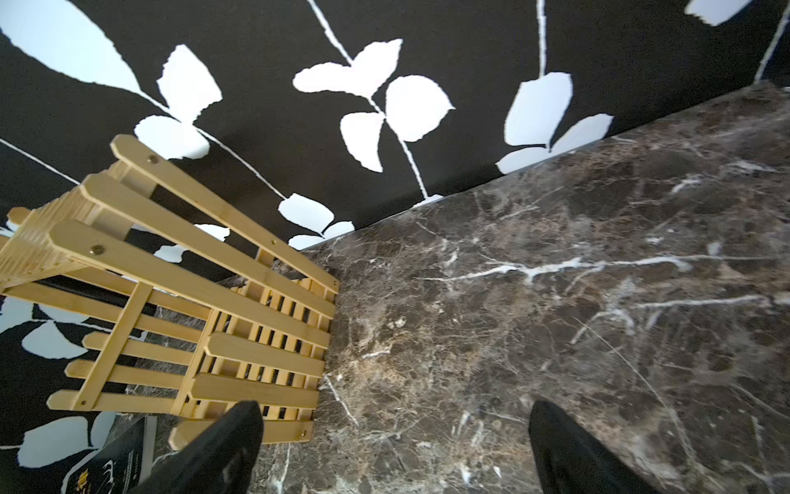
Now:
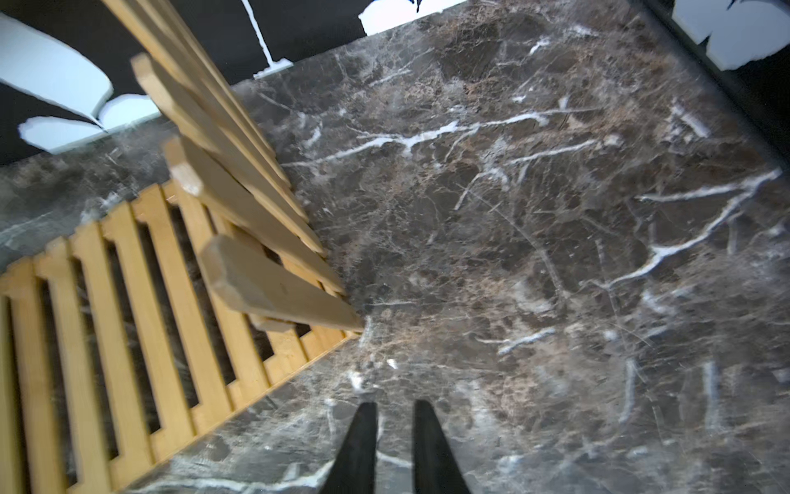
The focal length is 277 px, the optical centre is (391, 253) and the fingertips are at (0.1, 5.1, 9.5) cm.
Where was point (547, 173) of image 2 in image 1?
[686, 324]
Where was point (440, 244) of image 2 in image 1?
[554, 374]
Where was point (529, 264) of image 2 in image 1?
[653, 420]
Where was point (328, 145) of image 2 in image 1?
[461, 266]
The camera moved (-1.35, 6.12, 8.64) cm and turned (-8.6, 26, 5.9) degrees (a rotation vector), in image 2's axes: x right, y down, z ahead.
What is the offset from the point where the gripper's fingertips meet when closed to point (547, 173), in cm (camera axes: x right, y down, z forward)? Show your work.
In image 1: (686, 324)
Lens distortion: small, but non-square pixels can throw off triangulation
Estimated depth: about 25.2 cm
Right of the camera: about 14.3 cm
Down from the camera: about -6.8 cm
Offset = (right, down, depth) - fingertips = (14.3, -6.8, 25.2) - (0.1, 5.1, 9.5) = (14.2, -11.9, 15.7) cm
Is that point where the fingertips would close? no
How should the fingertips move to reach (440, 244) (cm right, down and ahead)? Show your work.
In image 1: (554, 374)
Lens distortion: small, but non-square pixels can throw off triangulation
Estimated depth: about 24.2 cm
Right of the camera = (x - centre x) * depth / focal length = (440 - 391) * 24.2 / 277 = 4.3 cm
Down from the camera = (y - centre y) * depth / focal length = (244 - 253) * 24.2 / 277 = -0.8 cm
Offset = (right, down, depth) - fingertips = (4.3, -0.8, 24.2) - (0.1, 5.1, 9.5) = (4.2, -5.9, 14.7) cm
Is that point where the fingertips would close? no
